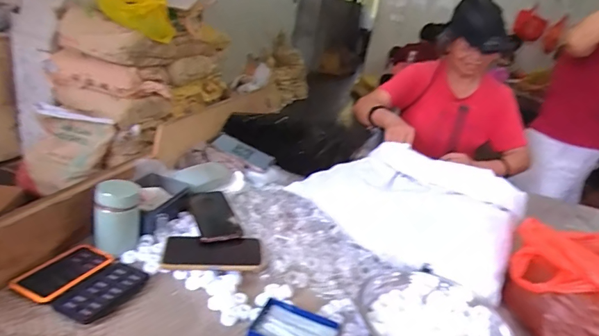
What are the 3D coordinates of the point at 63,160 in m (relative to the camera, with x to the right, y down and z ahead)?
(-1.210, -0.041, 2.101)

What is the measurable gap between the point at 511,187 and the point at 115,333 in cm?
75.1

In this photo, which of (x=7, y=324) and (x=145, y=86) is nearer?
(x=7, y=324)

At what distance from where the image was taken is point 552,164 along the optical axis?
159.0 cm

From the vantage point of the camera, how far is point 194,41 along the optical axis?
2484mm

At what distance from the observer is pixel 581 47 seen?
139.9cm

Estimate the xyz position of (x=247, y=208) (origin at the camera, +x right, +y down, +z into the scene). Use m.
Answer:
(-0.109, 0.085, 0.859)

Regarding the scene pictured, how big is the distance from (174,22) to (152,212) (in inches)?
71.42

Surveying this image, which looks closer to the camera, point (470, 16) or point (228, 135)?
point (228, 135)

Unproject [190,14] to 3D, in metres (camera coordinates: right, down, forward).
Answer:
(-0.616, -0.863, 2.307)

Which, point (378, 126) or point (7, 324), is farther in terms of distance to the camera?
point (378, 126)

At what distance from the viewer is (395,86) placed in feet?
4.937

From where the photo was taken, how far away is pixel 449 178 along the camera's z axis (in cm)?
85.0

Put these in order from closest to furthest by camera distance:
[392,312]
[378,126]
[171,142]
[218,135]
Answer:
[392,312], [171,142], [218,135], [378,126]

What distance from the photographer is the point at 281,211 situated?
2.897 ft

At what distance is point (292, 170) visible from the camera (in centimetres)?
110.6

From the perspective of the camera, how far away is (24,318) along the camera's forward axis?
1.739 ft

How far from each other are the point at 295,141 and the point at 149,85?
4.386 ft

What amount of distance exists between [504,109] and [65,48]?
1981 millimetres

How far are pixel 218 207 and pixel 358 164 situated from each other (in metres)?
0.333

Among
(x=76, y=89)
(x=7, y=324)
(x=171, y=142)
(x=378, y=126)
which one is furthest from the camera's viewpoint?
(x=76, y=89)

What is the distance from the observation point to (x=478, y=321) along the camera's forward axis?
629 millimetres

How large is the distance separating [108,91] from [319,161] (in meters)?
1.496
